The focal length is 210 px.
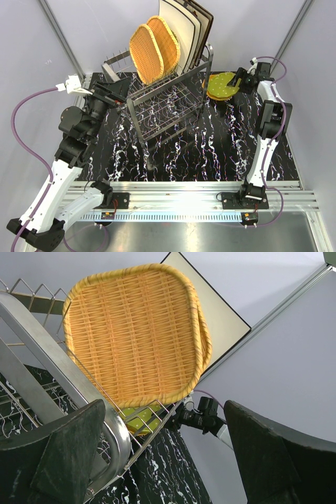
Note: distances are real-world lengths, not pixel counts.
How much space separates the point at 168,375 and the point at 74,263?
407 millimetres

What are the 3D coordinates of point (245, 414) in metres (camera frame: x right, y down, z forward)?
(0.043, 0.019, 0.114)

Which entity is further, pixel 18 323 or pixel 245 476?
pixel 18 323

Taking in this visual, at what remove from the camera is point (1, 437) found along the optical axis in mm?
468

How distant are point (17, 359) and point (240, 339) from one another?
0.336m

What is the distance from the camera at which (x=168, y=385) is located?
0.971ft

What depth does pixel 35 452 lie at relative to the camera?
0.070 m

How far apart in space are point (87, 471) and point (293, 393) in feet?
2.851

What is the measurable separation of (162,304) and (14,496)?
0.905ft

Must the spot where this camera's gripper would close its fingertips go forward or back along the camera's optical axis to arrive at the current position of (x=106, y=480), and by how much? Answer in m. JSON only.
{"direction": "forward", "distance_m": 0.021}

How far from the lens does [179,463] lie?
2.845ft

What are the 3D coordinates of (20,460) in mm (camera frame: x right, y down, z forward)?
(-46, 25, 63)

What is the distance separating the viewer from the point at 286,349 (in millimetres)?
857

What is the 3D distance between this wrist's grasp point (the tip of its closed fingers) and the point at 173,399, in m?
0.141

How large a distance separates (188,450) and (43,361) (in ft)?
3.030

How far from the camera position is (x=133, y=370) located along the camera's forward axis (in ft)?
1.013

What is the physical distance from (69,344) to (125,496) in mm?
484

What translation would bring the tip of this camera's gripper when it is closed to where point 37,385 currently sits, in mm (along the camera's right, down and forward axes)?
(-118, -15, 37)

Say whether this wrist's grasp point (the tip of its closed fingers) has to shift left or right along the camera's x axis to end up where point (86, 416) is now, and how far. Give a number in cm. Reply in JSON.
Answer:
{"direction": "left", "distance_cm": 4.4}

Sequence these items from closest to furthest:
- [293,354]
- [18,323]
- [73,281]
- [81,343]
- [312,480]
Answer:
[312,480]
[18,323]
[81,343]
[73,281]
[293,354]

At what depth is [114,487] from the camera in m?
0.582

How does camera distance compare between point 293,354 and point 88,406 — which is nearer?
point 88,406

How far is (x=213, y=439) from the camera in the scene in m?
0.937

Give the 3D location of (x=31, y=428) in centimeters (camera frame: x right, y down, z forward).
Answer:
(-35.8, 12.8, 53.0)

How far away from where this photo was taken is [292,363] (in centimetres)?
82.7

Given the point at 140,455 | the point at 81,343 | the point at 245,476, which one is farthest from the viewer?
the point at 140,455
